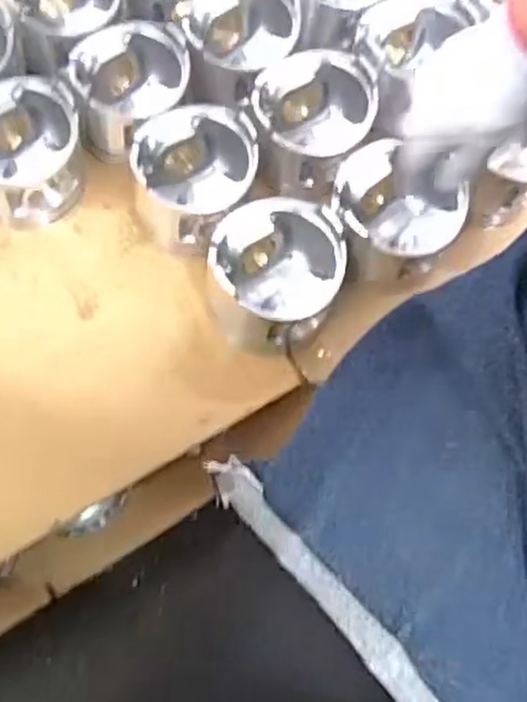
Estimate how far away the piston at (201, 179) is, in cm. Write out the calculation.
Opposite edges: (196, 103), (196, 254)
Real size ≈ 14.1 cm
Size in the image = 254 - 103 = 151 px
Focal length ≈ 710 px
Depth = focal length × real size / size in the image = 710 × 14.1 / 151 = 66.3 cm
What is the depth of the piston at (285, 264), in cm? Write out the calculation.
Opposite edges: (274, 196), (274, 350)
Real size ≈ 13.6 cm
Size in the image = 350 - 196 = 154 px
Depth = focal length × real size / size in the image = 710 × 13.6 / 154 = 62.7 cm
